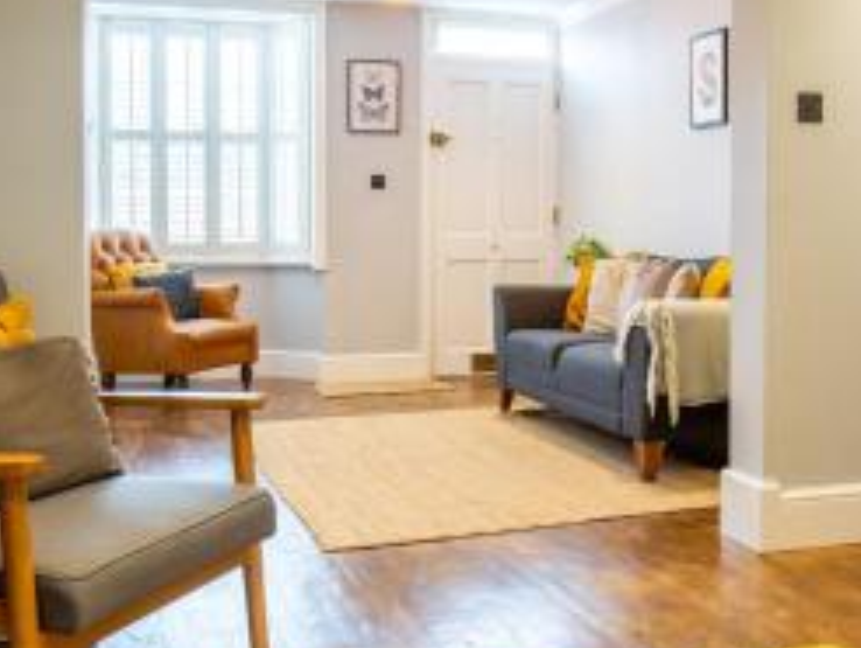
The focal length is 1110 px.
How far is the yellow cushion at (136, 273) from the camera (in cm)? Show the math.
Opposite edges: (105, 273), (165, 265)
Actual size: about 34.4 cm
Size in pixels = sqrt((165 - 105)^2 + (273 - 265)^2) = 61 px
Distance = focal length * actual size / size in pixels = 1110 * 34.4 / 61 = 626.0 cm
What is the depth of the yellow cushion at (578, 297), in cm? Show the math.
Opposite edges: (588, 255), (571, 329)
Actual size: about 39.0 cm
Size in pixels = sqrt((588 - 571)^2 + (329 - 255)^2) = 76 px
Distance = focal length * actual size / size in pixels = 1110 * 39.0 / 76 = 569.6 cm
